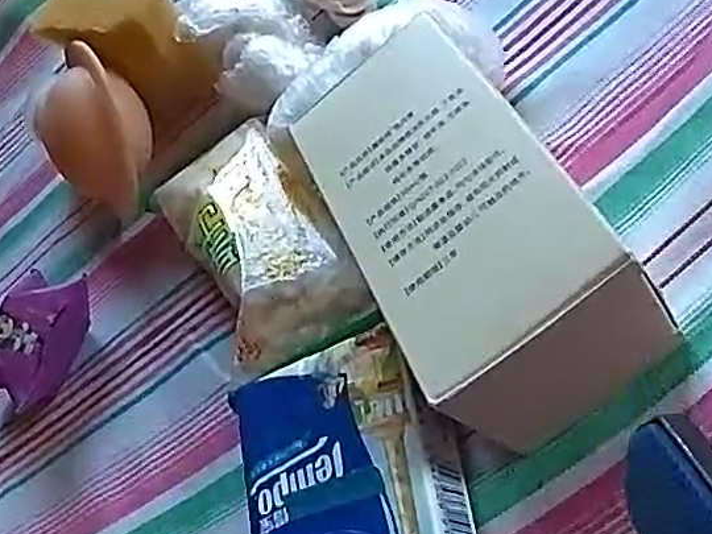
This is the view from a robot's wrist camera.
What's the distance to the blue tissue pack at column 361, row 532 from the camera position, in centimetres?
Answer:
17.5
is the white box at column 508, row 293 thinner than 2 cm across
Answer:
no
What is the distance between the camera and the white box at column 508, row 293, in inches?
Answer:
6.2
